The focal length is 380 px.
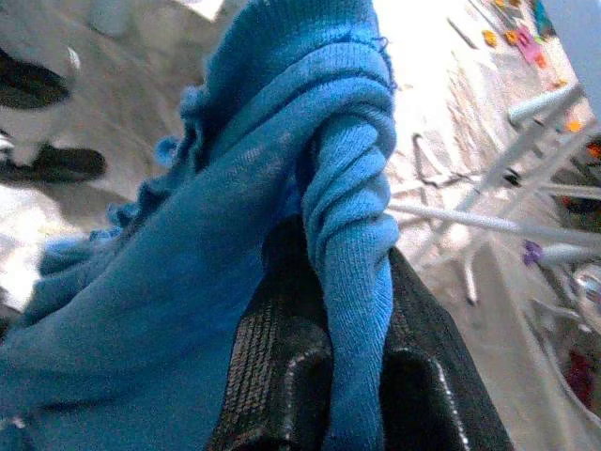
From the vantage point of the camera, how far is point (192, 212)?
3.38 inches

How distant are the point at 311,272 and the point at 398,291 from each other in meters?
0.02

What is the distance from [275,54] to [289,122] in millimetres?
15

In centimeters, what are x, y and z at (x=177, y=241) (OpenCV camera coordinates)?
(-2.9, 0.5, 8.9)

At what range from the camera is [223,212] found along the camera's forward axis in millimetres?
85

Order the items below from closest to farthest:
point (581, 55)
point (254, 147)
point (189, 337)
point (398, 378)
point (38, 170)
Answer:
1. point (398, 378)
2. point (254, 147)
3. point (189, 337)
4. point (581, 55)
5. point (38, 170)

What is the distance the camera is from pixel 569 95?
0.60m

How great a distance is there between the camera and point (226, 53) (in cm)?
8.0

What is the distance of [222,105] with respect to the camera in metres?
0.09

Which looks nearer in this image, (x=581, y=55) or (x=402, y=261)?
(x=402, y=261)

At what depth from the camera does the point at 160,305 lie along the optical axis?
0.10 metres

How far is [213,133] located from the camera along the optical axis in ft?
0.30

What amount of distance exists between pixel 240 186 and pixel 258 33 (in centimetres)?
3.1

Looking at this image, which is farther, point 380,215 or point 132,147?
point 132,147

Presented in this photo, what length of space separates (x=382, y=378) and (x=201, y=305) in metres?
0.06

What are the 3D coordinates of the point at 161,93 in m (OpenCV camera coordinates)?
(-0.322, -0.296, 0.885)

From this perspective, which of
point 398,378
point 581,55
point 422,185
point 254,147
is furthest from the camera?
point 422,185

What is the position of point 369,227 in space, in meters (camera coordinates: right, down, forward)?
(0.012, 0.001, 0.064)

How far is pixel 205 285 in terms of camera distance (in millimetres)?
96

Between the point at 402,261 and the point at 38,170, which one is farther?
the point at 38,170

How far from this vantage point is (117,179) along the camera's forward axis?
788 mm
